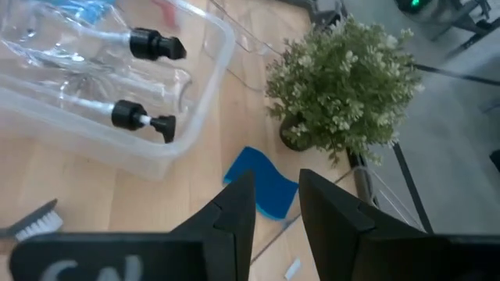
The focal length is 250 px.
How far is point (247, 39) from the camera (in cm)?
52.1
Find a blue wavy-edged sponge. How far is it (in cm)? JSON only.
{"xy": [275, 187], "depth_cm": 38.5}
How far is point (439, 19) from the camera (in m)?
2.90
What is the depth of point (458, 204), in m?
1.83
